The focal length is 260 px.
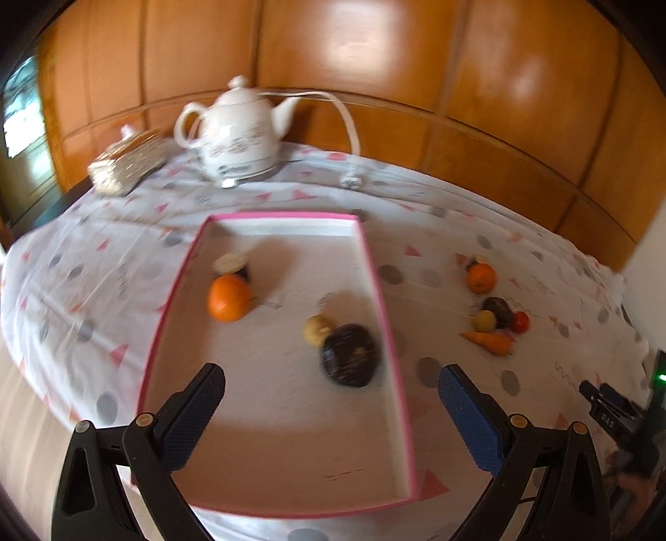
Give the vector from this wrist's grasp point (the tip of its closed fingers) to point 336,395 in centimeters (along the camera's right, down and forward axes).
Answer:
(0.5, 4.7, 5.8)

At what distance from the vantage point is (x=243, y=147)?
356 mm

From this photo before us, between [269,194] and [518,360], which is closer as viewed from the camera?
[518,360]

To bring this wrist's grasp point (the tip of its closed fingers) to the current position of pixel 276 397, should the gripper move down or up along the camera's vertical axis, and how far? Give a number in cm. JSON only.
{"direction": "down", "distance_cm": 4.7}

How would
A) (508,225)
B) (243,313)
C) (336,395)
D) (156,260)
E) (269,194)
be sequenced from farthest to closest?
(508,225), (269,194), (156,260), (243,313), (336,395)

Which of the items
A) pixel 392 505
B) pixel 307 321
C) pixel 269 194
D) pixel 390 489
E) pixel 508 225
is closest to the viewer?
pixel 392 505

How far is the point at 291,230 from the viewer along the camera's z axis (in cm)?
31.1

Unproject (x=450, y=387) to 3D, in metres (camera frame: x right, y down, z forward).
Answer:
(0.050, 0.041, 0.093)

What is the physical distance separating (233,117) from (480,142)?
1.517 ft

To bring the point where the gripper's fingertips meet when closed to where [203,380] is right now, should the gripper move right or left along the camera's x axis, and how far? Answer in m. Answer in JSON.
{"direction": "left", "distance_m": 0.050}

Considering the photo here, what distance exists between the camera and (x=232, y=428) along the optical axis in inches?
6.26

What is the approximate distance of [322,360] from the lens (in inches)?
7.22

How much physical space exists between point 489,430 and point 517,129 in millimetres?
556

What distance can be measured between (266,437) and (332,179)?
1.380 feet

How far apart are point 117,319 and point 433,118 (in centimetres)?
59.3

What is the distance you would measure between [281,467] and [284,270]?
19.2cm

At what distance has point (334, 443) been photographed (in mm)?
162

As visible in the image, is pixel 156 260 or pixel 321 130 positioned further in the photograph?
pixel 321 130

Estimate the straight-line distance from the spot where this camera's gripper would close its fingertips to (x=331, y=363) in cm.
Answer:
5.2

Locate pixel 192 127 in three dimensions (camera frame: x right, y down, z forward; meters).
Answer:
(-0.326, -0.382, 0.446)

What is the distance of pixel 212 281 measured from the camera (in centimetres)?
24.9

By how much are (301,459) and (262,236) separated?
0.819 ft

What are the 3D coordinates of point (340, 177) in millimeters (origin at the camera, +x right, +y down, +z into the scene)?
(17, -210, 447)

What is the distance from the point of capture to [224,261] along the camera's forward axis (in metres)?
0.23

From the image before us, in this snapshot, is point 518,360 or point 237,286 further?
point 518,360

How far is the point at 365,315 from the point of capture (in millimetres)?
243

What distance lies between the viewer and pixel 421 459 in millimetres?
159
